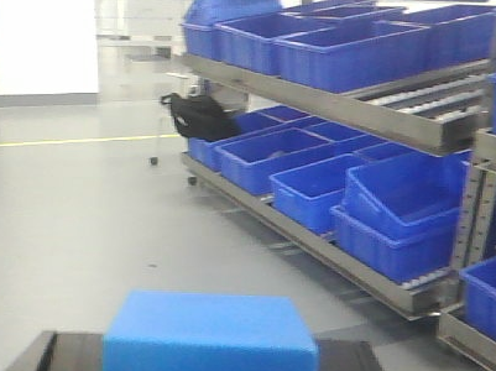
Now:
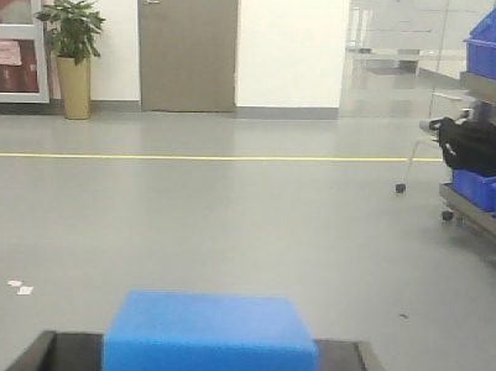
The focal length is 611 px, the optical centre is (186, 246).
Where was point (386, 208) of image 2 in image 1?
[142, 179]
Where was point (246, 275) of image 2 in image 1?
[16, 253]
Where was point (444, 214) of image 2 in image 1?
[189, 180]
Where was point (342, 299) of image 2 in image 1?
[105, 262]
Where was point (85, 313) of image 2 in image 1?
out of view
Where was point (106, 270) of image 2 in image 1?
out of view
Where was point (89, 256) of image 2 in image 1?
out of view
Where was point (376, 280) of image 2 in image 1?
[134, 241]
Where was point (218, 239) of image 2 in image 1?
out of view
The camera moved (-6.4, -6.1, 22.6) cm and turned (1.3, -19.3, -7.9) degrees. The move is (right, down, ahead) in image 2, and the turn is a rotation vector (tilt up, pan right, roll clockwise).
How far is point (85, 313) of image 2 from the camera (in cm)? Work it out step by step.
Match in image 1: out of view, so can't triangulate
Estimated depth ~ 213.6 cm
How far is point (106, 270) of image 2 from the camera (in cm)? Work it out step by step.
Match in image 1: out of view, so can't triangulate
Estimated depth ~ 247.3 cm
